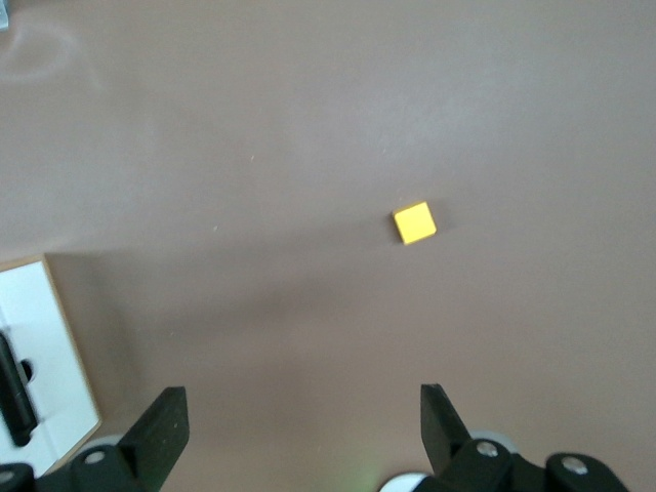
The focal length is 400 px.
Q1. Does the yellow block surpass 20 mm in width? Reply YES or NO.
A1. YES.

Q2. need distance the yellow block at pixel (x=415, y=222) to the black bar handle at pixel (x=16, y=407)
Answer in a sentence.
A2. The black bar handle at pixel (x=16, y=407) lies at a distance from the yellow block at pixel (x=415, y=222) of about 668 mm.

